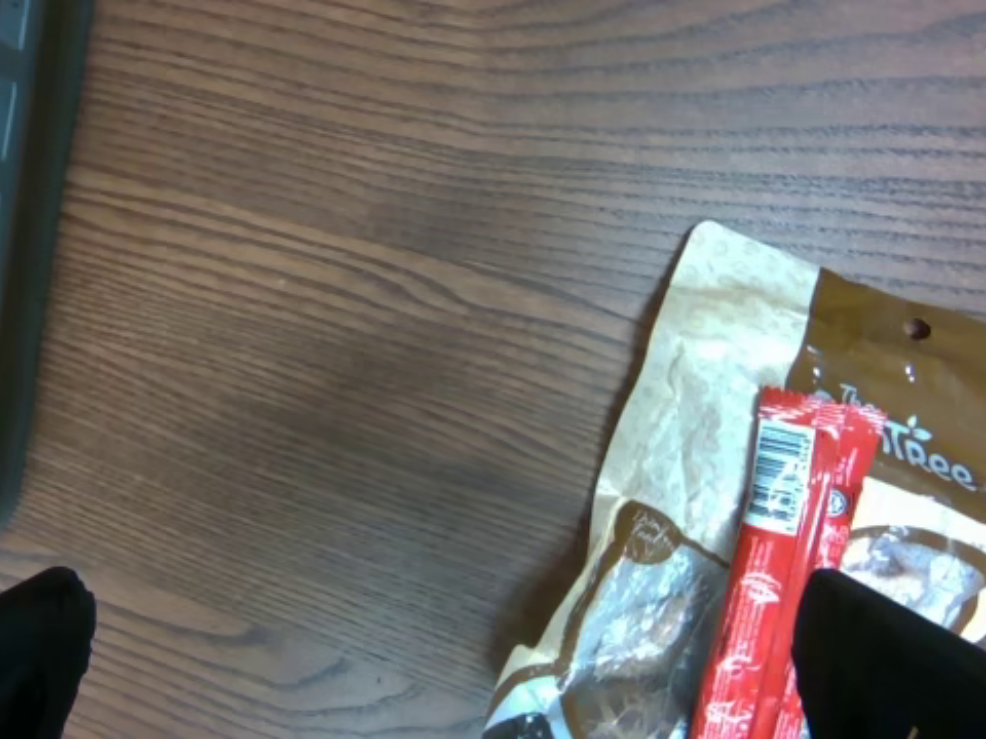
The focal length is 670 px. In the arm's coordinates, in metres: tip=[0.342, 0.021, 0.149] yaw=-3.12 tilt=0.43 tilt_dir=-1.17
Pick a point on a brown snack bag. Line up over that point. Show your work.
Brown snack bag: pixel (970, 512)
Spot straight below the gripper: (498, 438)
Gap right in the picture: about 0.148 m
Gap up in the picture: about -0.014 m
Picture right, in the arm's axes = (cos(yaw), sin(yaw)) = (cos(-3.12), sin(-3.12)) = (-1.000, -0.022)
Picture up, in the arm's axes = (-sin(yaw), cos(yaw)) = (0.022, -1.000)
Move = gap right * picture right + gap up * picture up = 0.148 * (-1.000, -0.022) + (-0.014) * (0.022, -1.000) = (-0.148, 0.011) m
New position = tip + move = (0.342, 0.021) + (-0.148, 0.011) = (0.194, 0.032) m
Length of the move = sqrt((-0.148)^2 + 0.011^2) = 0.148 m
Lined up already (within 0.02 m)? 0.148 >= 0.02, so no
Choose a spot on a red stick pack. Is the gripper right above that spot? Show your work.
Red stick pack: pixel (802, 444)
Spot straight below the gripper: (498, 438)
Gap right in the picture: about 0.093 m
Gap up in the picture: about 0.007 m
Picture right, in the arm's axes = (cos(yaw), sin(yaw)) = (cos(-3.12), sin(-3.12)) = (-1.000, -0.022)
Picture up, in the arm's axes = (-sin(yaw), cos(yaw)) = (0.022, -1.000)
Move = gap right * picture right + gap up * picture up = 0.093 * (-1.000, -0.022) + 0.007 * (0.022, -1.000) = (-0.093, -0.009) m
New position = tip + move = (0.342, 0.021) + (-0.093, -0.009) = (0.249, 0.012) m
Length of the move = sqrt((-0.093)^2 + (-0.009)^2) = 0.093 m
Lined up (within 0.02 m)? 0.093 >= 0.02, so no
